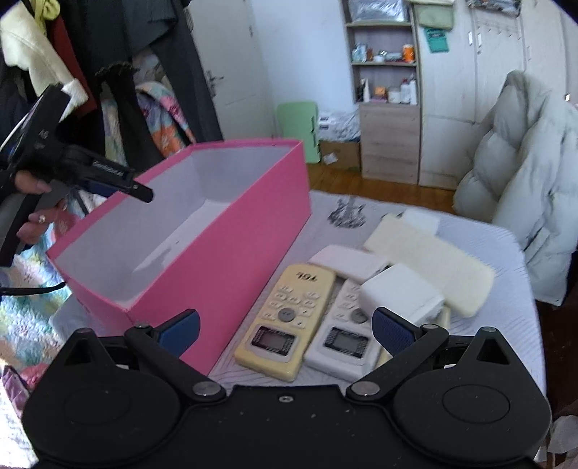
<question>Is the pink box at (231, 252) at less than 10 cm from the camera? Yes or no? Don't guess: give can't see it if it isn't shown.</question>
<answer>no</answer>
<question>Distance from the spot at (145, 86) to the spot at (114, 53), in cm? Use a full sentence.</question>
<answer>The spot at (145, 86) lies at a distance from the spot at (114, 53) of about 25.0 cm.</answer>
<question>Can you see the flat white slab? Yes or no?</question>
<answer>yes</answer>
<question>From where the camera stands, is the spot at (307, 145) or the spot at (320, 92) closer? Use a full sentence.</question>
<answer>Comparing the spot at (307, 145) with the spot at (320, 92), the nearer to the camera is the spot at (320, 92).</answer>
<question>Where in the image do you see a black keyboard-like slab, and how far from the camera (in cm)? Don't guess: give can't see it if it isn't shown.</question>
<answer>can't see it</answer>
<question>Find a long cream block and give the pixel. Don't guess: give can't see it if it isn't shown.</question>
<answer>(429, 260)</answer>
